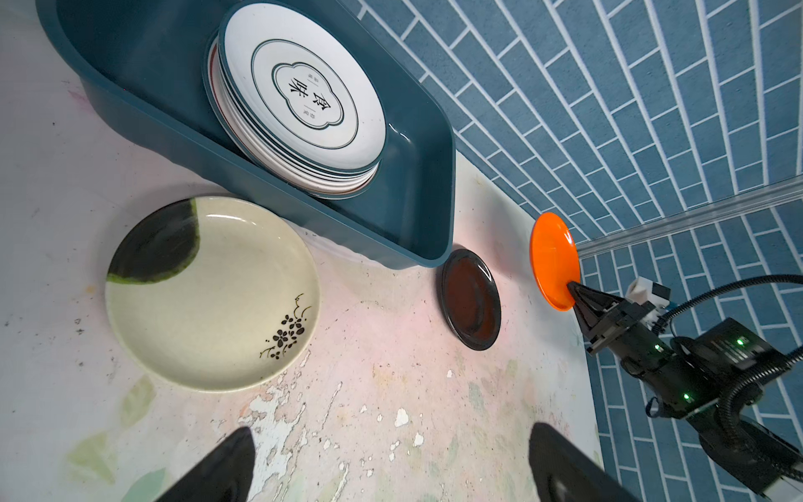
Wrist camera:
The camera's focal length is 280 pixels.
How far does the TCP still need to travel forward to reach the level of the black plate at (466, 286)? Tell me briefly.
That'd be 13 inches.

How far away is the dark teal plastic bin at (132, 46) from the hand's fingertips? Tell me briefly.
Something like 14 inches.

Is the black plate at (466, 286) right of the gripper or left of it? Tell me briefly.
Confirmed: right.

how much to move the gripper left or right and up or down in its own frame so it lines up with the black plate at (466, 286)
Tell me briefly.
Shift 5 inches right and 5 inches down.

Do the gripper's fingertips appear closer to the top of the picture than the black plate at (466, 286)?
No.

